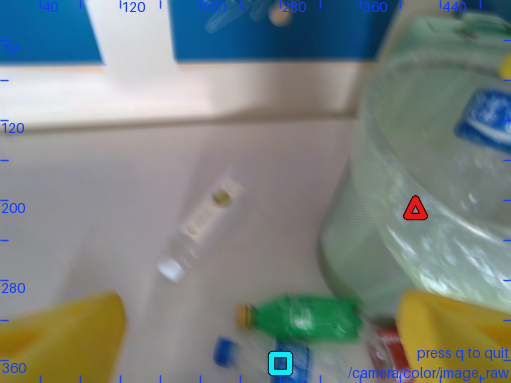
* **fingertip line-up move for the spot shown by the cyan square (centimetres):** 2.5 right, then 26.2 down
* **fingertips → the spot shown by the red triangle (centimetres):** 19.3
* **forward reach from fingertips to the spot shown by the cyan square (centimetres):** 16.8
